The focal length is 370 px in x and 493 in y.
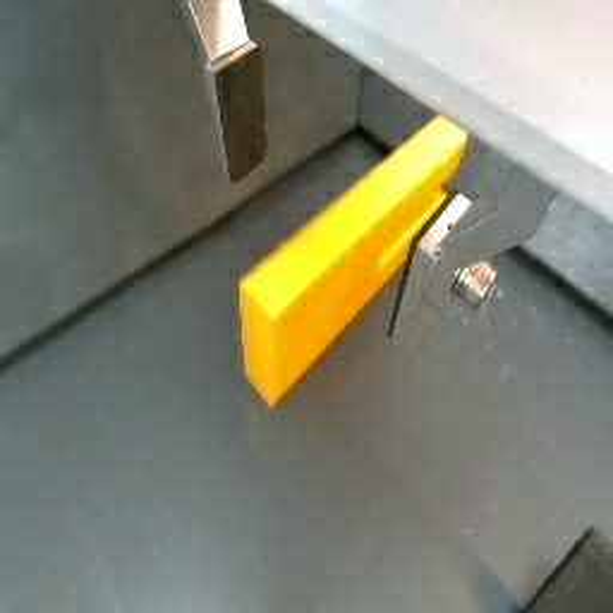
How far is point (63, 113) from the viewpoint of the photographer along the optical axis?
0.18m

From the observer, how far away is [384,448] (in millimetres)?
173

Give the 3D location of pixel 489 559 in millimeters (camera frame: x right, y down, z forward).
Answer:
(78, 78, 152)

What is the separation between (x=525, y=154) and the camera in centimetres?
6.3

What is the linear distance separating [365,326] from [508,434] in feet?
0.26

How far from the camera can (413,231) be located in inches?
8.41

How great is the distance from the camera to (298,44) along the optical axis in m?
0.26

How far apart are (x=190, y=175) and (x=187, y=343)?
0.251 ft

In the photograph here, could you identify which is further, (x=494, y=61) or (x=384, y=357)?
(x=384, y=357)

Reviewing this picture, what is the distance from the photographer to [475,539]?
0.511 ft

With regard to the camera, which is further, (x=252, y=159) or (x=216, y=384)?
(x=216, y=384)

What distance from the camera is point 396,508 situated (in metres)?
0.16

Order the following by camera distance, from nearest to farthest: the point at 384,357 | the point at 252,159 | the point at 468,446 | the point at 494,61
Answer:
1. the point at 494,61
2. the point at 252,159
3. the point at 468,446
4. the point at 384,357

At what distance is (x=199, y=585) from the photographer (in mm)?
142

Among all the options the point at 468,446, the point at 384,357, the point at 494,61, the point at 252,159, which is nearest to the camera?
the point at 494,61

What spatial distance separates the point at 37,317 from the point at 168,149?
0.09 metres

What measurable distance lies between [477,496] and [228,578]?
11.0 centimetres

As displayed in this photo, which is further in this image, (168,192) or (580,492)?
(168,192)

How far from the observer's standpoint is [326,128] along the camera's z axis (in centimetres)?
27.2

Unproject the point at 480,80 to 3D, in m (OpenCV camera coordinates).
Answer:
(0.031, -0.030, 0.064)

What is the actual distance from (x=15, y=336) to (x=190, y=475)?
100 millimetres

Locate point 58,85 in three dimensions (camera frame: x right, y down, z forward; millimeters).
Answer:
(-119, -82, 182)

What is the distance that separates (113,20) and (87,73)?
2.6 centimetres
